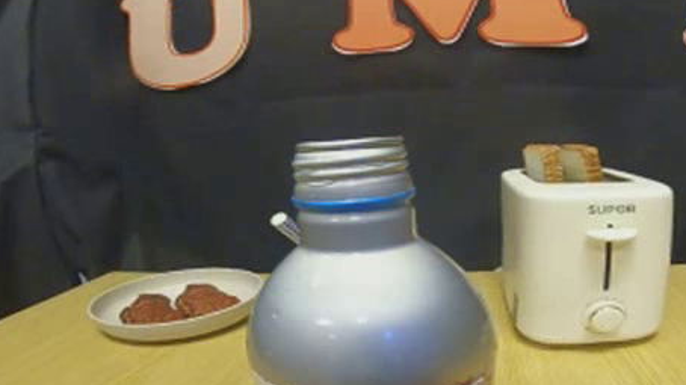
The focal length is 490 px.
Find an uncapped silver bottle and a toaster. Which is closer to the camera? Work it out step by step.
Uncapped silver bottle: pixel (372, 341), depth ~ 9.9 cm
Toaster: pixel (587, 255), depth ~ 36.2 cm
Compare the depths: 9.9 < 36.2
Closer to the camera: uncapped silver bottle
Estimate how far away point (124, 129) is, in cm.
97.2
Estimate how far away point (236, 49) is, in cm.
81.4
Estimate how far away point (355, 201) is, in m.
0.101
